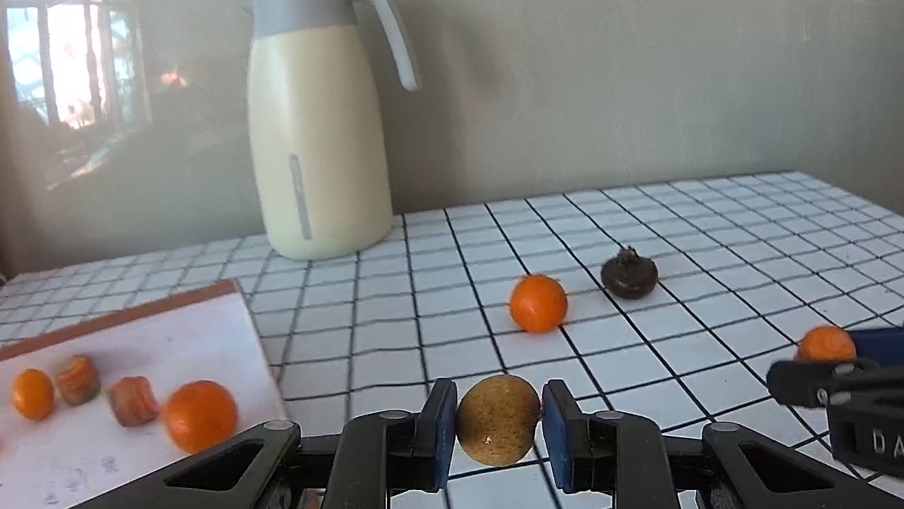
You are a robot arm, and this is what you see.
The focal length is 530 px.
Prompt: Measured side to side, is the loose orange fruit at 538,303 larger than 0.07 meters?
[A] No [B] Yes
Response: [A]

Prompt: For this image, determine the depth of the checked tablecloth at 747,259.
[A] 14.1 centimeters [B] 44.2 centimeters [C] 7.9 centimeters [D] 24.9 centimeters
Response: [B]

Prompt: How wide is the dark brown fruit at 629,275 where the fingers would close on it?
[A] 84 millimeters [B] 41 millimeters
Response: [B]

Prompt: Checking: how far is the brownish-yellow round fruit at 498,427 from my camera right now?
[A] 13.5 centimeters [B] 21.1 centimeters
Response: [A]

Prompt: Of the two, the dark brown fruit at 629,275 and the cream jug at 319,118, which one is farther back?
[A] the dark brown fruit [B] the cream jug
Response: [B]

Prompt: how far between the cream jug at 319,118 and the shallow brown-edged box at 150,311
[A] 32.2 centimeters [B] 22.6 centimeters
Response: [B]

